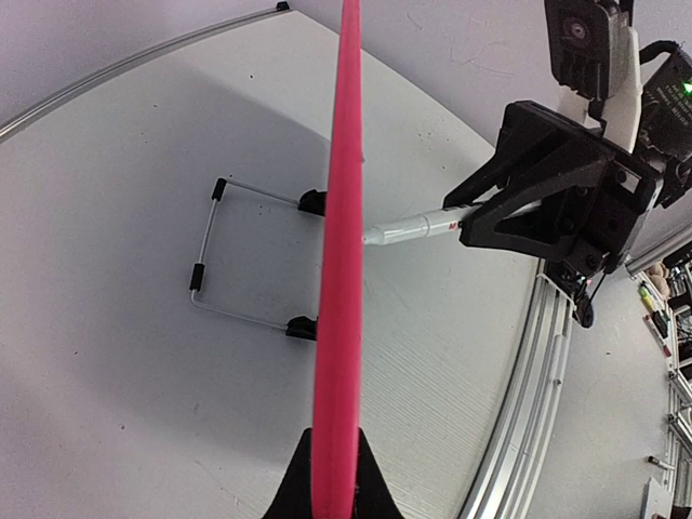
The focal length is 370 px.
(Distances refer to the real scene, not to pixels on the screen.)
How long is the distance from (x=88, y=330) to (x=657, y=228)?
1.028 meters

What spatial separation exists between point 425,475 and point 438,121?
59.7 cm

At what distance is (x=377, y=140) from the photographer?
1.836 ft

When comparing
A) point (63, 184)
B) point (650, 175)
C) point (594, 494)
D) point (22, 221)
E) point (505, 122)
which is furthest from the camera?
point (594, 494)

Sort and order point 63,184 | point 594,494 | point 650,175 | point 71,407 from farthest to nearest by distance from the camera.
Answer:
point 594,494, point 63,184, point 71,407, point 650,175

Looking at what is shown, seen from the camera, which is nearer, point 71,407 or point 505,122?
point 505,122

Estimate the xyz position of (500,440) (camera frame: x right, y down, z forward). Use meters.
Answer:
(0.194, 0.223, 0.369)

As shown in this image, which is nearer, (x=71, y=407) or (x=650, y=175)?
(x=650, y=175)

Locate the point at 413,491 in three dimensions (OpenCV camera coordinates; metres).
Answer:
(0.078, 0.244, 0.317)

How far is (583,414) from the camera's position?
433mm

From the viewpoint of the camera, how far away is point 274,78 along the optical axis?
1.809 ft

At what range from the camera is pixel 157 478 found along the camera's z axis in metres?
0.246

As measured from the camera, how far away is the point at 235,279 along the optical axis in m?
0.365

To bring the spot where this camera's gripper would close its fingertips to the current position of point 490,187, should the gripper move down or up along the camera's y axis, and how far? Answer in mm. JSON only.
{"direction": "up", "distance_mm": 82}

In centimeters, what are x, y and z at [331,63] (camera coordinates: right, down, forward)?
(-1.0, -35.8, 63.4)

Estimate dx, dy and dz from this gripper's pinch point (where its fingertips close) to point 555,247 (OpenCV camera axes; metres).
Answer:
(0.115, -0.055, 0.078)

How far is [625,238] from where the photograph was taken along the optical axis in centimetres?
15.2

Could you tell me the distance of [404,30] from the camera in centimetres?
66.9

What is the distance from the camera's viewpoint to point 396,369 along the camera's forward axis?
0.380 meters

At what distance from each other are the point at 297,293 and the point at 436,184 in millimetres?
304

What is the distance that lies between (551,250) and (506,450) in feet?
1.035

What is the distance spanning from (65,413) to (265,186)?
0.331 metres

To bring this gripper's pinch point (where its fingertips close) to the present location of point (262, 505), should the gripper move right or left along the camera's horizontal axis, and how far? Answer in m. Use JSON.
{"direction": "left", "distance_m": 0.066}

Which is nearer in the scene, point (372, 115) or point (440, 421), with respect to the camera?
point (440, 421)

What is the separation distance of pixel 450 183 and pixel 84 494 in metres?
0.624

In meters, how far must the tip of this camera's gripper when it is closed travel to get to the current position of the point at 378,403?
0.283

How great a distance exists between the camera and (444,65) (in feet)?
2.218
